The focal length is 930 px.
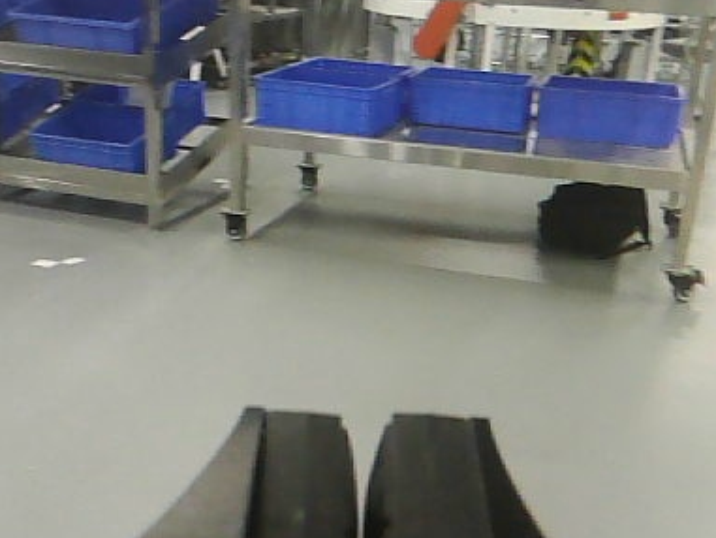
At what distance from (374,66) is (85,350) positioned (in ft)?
5.102

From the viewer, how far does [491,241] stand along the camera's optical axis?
306.8cm

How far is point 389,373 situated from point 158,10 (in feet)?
4.694

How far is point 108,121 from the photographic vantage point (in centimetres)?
328.2

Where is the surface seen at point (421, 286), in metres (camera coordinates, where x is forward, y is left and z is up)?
(2.653, -0.183, -0.051)

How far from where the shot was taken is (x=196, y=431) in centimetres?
185.2

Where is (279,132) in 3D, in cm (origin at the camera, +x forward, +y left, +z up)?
(285.2, 24.2, 42.0)

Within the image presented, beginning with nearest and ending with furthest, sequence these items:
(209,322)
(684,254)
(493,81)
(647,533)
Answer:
(647,533), (209,322), (684,254), (493,81)

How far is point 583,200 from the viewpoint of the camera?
3.042 m

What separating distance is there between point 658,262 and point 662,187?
0.426 m

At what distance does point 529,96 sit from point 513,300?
76.4 cm

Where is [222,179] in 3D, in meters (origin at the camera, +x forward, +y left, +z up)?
(3.590, 0.524, 0.347)

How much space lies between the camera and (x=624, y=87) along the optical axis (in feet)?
10.143

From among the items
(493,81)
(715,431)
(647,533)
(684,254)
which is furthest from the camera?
(493,81)

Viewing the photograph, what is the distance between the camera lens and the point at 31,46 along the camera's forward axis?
9.615 ft

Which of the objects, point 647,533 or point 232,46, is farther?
point 232,46

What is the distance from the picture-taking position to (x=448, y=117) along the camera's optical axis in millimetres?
3067

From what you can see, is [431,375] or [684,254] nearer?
[431,375]

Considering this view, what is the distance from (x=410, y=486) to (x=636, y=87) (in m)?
3.181

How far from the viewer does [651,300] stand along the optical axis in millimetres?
2693

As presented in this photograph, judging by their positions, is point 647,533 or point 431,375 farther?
point 431,375

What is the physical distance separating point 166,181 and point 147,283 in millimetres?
557

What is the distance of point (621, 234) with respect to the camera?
3024 millimetres
